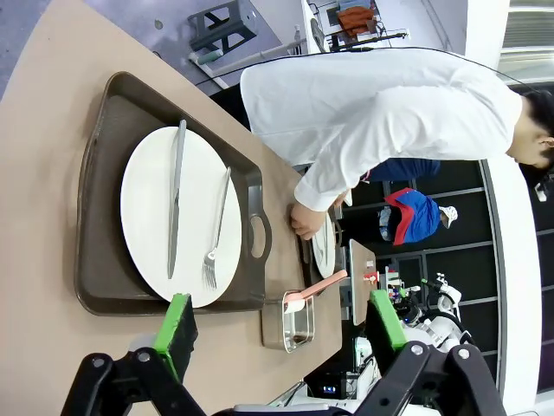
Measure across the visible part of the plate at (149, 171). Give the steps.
Actual span ≈ 24.9 cm
Edges: (165, 127), (195, 307)
Span in the image = sqrt((195 - 165)^2 + (307 - 127)^2) = 182 px
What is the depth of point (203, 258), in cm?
46.0
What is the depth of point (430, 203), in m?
3.057
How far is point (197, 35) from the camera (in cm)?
201.0
